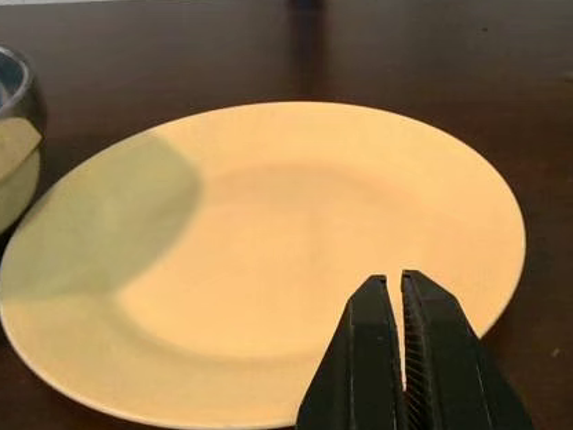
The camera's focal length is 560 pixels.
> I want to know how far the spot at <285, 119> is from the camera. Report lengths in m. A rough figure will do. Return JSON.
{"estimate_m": 0.31}
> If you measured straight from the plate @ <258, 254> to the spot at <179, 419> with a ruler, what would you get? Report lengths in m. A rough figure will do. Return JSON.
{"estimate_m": 0.09}
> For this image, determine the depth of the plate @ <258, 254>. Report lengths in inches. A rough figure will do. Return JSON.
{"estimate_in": 10}
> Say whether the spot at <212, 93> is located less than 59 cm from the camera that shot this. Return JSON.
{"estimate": true}
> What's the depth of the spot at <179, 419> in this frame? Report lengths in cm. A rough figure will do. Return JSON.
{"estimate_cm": 17}
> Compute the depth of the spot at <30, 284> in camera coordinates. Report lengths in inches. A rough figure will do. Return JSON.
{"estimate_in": 9}
